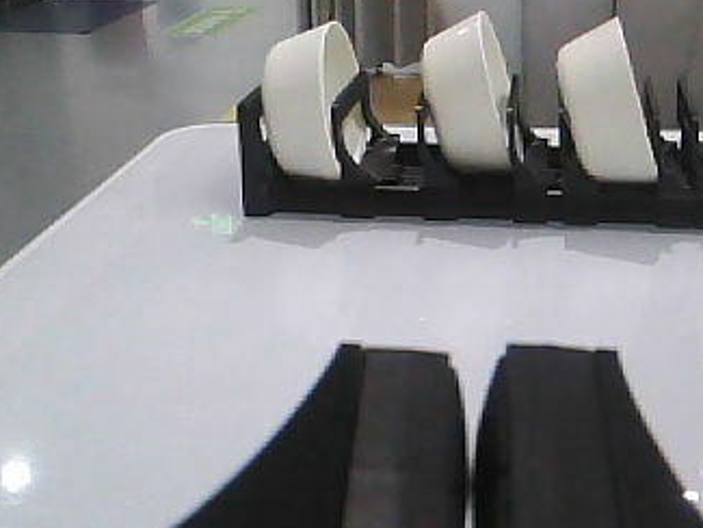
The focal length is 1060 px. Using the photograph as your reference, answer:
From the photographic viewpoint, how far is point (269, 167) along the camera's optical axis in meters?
0.73

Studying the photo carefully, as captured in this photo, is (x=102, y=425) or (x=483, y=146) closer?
(x=102, y=425)

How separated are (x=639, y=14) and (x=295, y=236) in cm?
96.7

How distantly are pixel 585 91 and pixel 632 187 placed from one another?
0.243 ft

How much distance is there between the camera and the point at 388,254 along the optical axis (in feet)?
2.21

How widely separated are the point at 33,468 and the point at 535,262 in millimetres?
311

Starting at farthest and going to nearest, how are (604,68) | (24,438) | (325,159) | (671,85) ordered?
(671,85), (325,159), (604,68), (24,438)

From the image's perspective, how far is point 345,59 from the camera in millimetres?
766

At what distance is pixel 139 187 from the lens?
0.81 meters

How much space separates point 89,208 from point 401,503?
27.89 inches

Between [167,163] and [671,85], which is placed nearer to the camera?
[167,163]

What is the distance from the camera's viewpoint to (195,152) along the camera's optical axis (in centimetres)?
87.9

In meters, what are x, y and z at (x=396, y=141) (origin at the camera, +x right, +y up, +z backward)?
(0.034, 0.092, -0.797)

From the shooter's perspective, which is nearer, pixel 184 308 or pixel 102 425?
pixel 102 425

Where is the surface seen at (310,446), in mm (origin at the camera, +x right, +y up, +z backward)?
(-3, -16, -94)

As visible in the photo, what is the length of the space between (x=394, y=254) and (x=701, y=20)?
935mm

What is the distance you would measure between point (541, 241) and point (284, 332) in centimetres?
19.2

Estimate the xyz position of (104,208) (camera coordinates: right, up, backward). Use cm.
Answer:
(-17.1, 4.0, -76.7)

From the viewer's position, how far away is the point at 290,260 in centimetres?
67.0

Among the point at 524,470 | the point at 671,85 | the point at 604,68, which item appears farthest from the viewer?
the point at 671,85

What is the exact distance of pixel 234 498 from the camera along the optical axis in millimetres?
86

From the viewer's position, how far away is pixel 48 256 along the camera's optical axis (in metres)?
0.69

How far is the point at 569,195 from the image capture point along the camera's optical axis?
2.275ft
